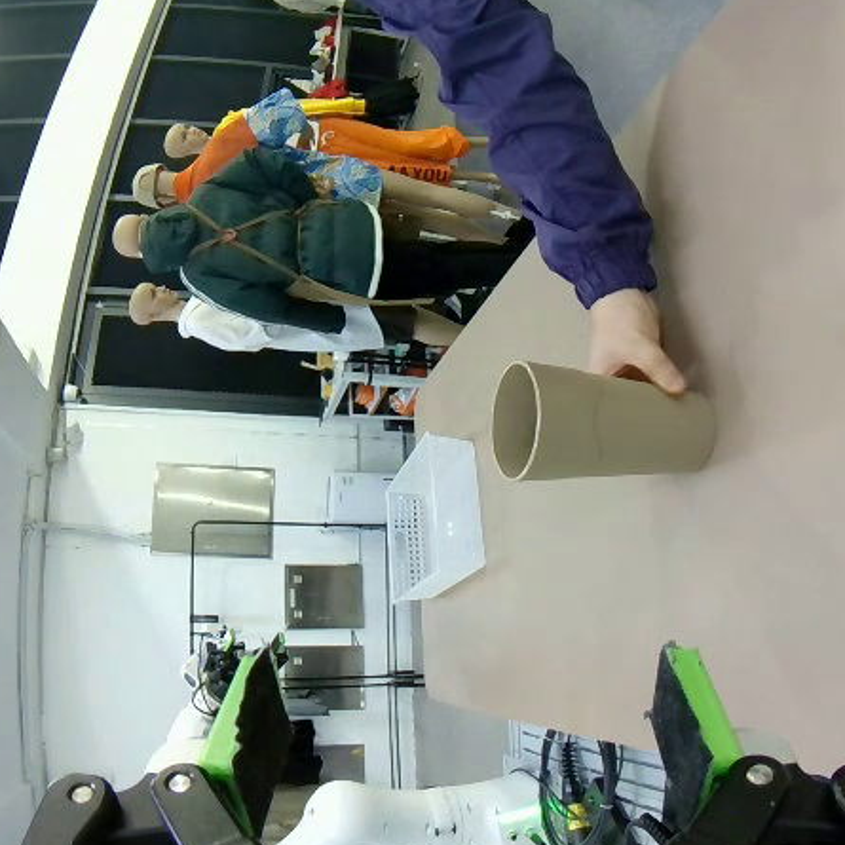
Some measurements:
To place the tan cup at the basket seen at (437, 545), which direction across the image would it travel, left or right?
Left.
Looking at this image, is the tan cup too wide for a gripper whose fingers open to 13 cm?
No.
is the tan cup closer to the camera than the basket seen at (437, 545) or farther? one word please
Closer.
